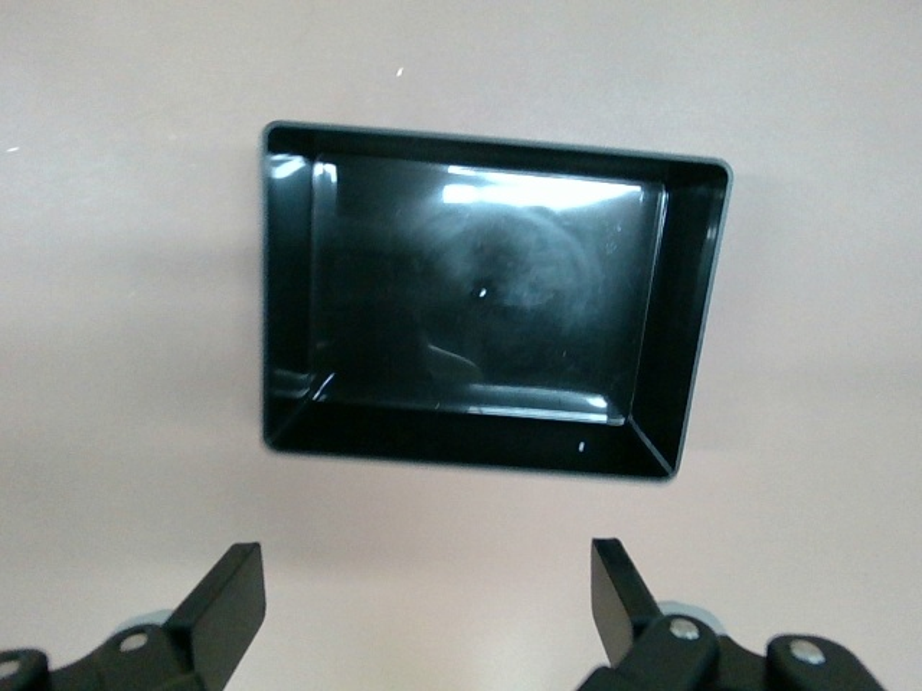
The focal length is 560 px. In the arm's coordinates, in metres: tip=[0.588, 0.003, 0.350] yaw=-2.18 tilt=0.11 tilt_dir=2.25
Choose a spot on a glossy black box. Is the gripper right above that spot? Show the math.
Glossy black box: at (484, 303)
Where the gripper would land: (460, 328)
Error right in the picture ≈ 0.022 m
Error up in the picture ≈ 0.023 m
Picture right, in the arm's axes = (cos(yaw), sin(yaw)) = (cos(-2.18), sin(-2.18)) = (-0.572, -0.820)
Picture up, in the arm's axes = (-sin(yaw), cos(yaw)) = (0.820, -0.572)
Move = error right × picture right + error up × picture up = 0.022 × (-0.572, -0.820) + 0.023 × (0.820, -0.572) = (0.006, -0.031) m
Target = tip + move = (0.588, 0.003) + (0.006, -0.031) = (0.594, -0.028) m
Length of the move = √(0.006² + (-0.031)²) = 0.032 m
Lined up (within 0.02 m)? 0.032 ≥ 0.02, so no
